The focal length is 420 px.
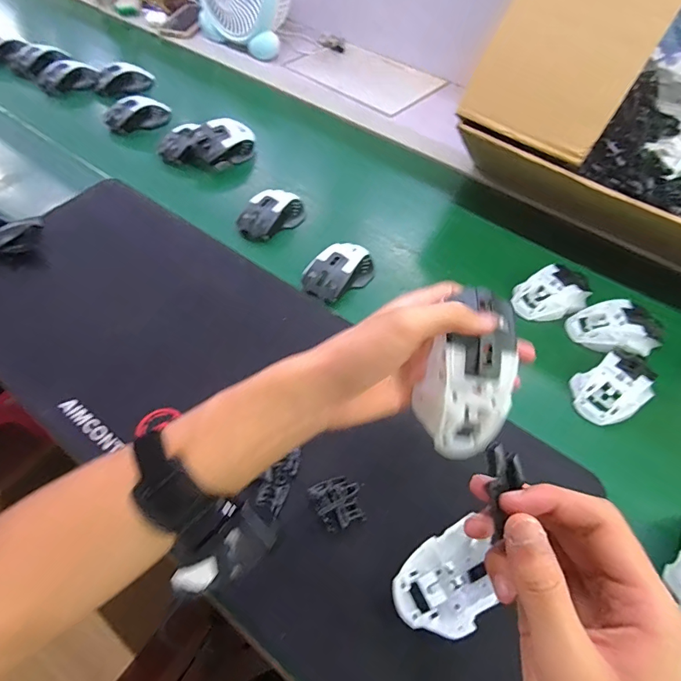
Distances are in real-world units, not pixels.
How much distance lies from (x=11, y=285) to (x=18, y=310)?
40mm

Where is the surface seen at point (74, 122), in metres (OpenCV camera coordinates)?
(-0.511, -0.418, 0.816)

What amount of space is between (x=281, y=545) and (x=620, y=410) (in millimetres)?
390

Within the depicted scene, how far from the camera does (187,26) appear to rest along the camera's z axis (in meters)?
1.072

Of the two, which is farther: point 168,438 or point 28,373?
point 28,373

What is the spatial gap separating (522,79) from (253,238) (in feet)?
1.372

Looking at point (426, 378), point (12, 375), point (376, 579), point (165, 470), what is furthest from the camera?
point (12, 375)

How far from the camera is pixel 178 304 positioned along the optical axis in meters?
0.563

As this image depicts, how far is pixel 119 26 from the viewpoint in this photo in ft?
3.586

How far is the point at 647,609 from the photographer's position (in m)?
0.179

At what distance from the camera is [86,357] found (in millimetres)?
538

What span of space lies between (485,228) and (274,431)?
0.607 m

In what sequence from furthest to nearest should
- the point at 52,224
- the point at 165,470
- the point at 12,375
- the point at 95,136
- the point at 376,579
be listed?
1. the point at 95,136
2. the point at 52,224
3. the point at 12,375
4. the point at 376,579
5. the point at 165,470

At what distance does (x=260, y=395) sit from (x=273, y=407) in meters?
0.011

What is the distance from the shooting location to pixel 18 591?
229 millimetres

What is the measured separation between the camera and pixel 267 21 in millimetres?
927

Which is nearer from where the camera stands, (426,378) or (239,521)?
(239,521)

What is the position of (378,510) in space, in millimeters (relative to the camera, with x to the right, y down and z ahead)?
(37, 164, 409)

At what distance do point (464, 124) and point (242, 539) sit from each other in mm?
588

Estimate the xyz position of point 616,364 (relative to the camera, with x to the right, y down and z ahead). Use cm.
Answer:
(31.6, 2.8, 48.6)

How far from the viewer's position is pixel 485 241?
29.30 inches

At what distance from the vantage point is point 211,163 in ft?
2.378

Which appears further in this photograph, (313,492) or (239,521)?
(313,492)
